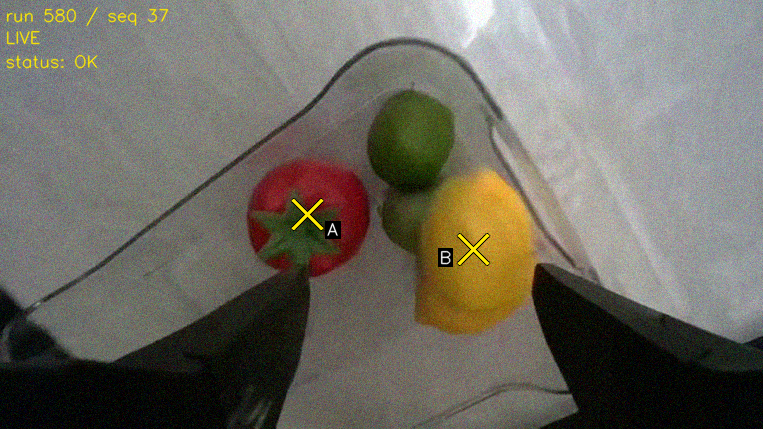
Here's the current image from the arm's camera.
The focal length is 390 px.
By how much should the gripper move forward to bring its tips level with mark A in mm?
It's 83 millimeters.

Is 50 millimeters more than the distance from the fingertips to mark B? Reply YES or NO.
NO

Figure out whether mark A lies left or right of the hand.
Left, no doubt.

